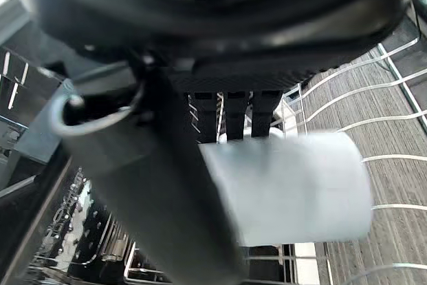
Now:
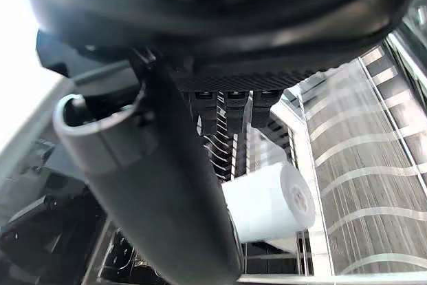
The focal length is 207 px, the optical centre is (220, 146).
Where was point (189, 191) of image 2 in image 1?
on the gripper
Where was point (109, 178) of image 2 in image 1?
on the gripper
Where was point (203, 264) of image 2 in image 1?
on the gripper
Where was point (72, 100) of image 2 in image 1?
on the gripper
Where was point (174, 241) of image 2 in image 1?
on the gripper
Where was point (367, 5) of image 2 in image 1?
on the gripper
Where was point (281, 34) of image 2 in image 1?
on the gripper
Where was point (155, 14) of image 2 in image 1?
on the gripper
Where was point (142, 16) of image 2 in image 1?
on the gripper
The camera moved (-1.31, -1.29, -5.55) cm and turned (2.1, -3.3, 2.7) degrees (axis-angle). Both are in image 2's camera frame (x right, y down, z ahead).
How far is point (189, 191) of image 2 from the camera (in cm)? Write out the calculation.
Same point in image 1: it moves with the camera, so can't triangulate
Depth by eye ≈ 5.8 cm
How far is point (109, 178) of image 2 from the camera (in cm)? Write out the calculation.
Same point in image 1: it moves with the camera, so can't triangulate
Depth by eye ≈ 5.0 cm
